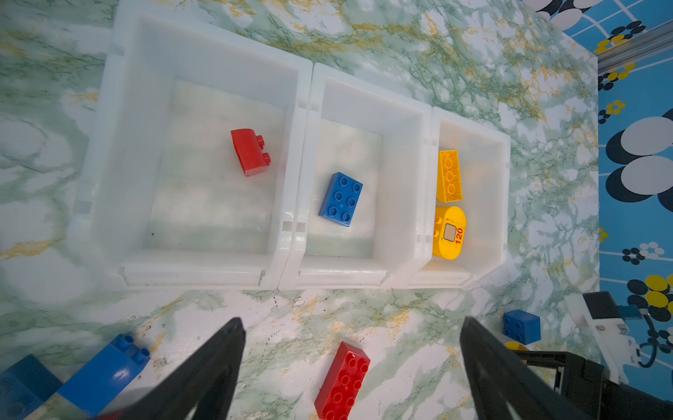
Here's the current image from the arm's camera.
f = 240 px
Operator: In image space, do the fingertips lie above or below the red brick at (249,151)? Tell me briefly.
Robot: In the photo, the fingertips are below the red brick at (249,151).
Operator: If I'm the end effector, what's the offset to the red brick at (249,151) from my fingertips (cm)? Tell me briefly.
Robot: Approximately 8.2 cm left, 3.1 cm up and 13.0 cm forward.
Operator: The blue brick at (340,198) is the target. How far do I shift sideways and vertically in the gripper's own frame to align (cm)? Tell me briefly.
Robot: Shift 0.8 cm left and 2.6 cm down.
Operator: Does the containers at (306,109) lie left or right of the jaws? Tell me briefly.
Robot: The containers at (306,109)? left.
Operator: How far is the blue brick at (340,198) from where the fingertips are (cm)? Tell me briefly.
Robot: My estimate: 16.1 cm.
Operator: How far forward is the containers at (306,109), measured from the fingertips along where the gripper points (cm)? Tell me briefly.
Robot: Close to 13.1 cm.
